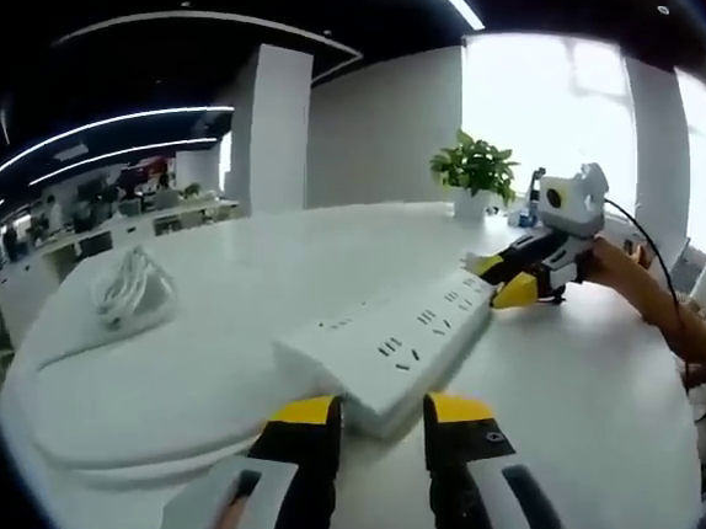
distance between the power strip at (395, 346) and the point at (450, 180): 101.8 centimeters.
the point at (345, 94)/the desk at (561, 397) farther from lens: The point at (345, 94).
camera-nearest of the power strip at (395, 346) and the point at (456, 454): The point at (456, 454).
